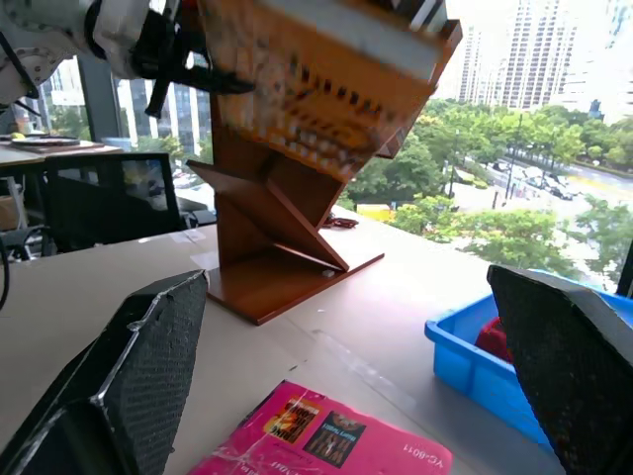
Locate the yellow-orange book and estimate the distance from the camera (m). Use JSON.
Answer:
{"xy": [316, 79], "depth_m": 0.331}

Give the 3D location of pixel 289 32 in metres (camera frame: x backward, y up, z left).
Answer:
(-0.291, 0.154, 0.016)

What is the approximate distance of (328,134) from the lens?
1.304 ft

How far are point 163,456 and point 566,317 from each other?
8.0 centimetres

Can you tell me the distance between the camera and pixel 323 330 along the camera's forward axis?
1.579 feet

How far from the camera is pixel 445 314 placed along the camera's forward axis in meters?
0.40

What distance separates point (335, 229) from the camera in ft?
2.75

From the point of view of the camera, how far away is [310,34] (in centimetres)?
28.9

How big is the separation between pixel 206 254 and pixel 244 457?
48.4 cm

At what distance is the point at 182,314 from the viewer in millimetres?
85

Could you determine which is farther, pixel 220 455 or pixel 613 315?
pixel 220 455

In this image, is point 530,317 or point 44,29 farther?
point 44,29

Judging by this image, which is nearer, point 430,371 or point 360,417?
point 360,417

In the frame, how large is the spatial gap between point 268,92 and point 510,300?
324 millimetres

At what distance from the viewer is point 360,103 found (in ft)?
1.13

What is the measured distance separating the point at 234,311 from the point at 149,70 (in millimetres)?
305

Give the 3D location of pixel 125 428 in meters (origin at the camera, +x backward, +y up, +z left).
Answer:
(-0.061, -0.030, 0.029)

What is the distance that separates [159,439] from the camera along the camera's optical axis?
71 millimetres
